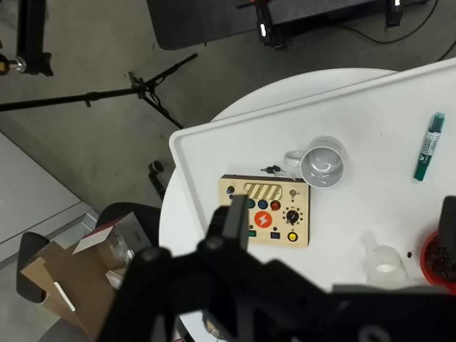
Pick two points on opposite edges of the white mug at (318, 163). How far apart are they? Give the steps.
Physical span ≈ 9.2 cm
Edge pixels: (301, 173), (344, 151)
Span in pixels = √((344 − 301)² + (173 − 151)²) = 48 px
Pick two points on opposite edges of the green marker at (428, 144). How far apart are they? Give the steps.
Physical span ≈ 13.5 cm
Edge pixels: (416, 179), (440, 113)
Span in pixels = √((440 − 416)² + (179 − 113)²) = 70 px
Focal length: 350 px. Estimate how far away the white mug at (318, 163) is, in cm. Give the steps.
Depth = focal length × physical span / span in pixels = 350 × 9.2 / 48 = 67.1 cm
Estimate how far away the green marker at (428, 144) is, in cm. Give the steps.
Depth = focal length × physical span / span in pixels = 350 × 13.5 / 70 = 67.5 cm
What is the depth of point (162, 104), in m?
1.679
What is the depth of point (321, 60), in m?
1.463
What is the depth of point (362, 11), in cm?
132.8
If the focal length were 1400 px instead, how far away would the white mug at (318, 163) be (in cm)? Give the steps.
Depth = focal length × physical span / span in pixels = 1400 × 9.2 / 48 = 268.3 cm
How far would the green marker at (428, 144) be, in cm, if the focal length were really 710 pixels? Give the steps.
Depth = focal length × physical span / span in pixels = 710 × 13.5 / 70 = 136.9 cm
